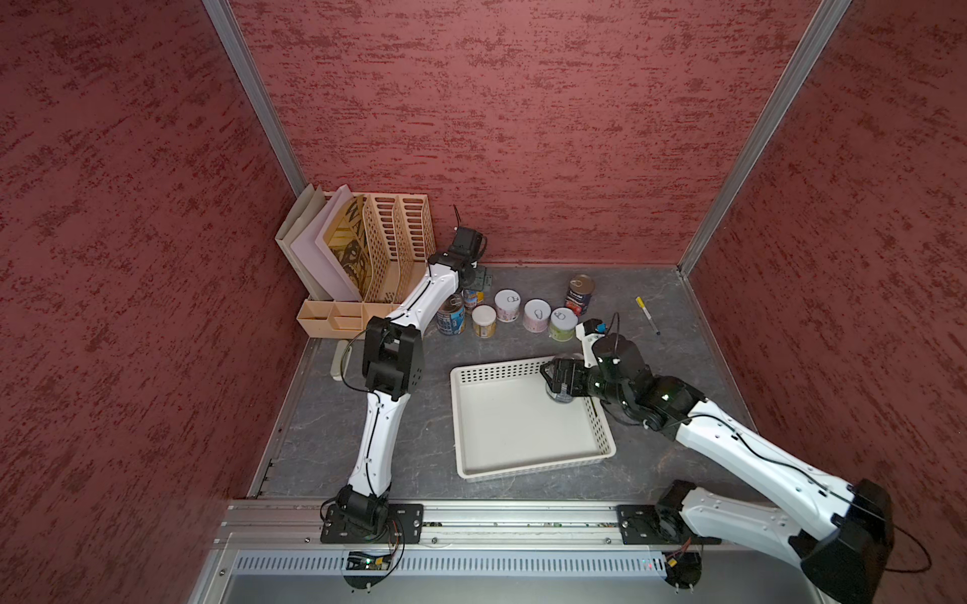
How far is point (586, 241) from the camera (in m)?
1.198
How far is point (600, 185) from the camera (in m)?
1.033
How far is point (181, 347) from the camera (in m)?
0.652
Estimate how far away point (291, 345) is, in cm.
101.0
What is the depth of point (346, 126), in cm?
90.3
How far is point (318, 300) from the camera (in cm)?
101.6
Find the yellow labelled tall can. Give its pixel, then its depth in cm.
(474, 296), 104.1 cm
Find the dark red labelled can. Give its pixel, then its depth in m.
(581, 285), 1.039 m
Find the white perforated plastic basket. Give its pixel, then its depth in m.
(507, 422), 0.901 m
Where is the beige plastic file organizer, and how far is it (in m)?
(403, 227), 1.101 m
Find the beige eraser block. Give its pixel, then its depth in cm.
(338, 363), 94.1 cm
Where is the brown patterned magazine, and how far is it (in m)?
(346, 237), 0.984 m
